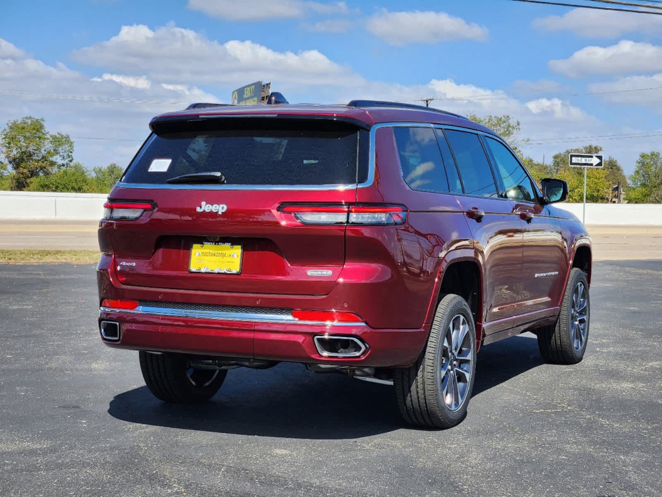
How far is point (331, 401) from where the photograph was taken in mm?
5945

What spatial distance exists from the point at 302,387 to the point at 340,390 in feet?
0.98

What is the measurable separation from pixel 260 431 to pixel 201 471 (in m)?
0.86

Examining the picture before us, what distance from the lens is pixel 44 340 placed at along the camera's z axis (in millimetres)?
8195

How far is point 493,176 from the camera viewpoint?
6.16 metres

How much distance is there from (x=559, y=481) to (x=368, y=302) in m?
1.30

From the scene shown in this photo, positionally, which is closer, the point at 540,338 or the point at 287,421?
the point at 287,421

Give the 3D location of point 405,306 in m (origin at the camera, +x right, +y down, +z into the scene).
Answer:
(0.40, 0.32, 4.60)

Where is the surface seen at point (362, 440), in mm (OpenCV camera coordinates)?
(185, 1113, 4902)

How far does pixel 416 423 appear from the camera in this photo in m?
5.09

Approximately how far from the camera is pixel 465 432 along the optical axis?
5.12 m

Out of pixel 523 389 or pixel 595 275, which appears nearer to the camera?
pixel 523 389

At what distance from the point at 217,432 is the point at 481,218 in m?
2.16

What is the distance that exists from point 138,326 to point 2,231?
30.0 m

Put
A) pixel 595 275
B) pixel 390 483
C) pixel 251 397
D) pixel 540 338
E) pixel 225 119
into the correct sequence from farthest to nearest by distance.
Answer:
pixel 595 275 → pixel 540 338 → pixel 251 397 → pixel 225 119 → pixel 390 483

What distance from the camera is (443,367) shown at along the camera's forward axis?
5.18 meters

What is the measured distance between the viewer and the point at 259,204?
4.50 meters

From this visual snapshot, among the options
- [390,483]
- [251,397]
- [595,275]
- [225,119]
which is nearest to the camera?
[390,483]

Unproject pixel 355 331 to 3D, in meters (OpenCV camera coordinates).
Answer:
(0.13, 0.43, 4.42)

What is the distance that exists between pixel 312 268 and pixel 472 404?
80.3 inches

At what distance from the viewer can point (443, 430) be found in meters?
5.15

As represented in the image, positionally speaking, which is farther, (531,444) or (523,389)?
(523,389)

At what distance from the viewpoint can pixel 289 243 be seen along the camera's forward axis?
4461 mm
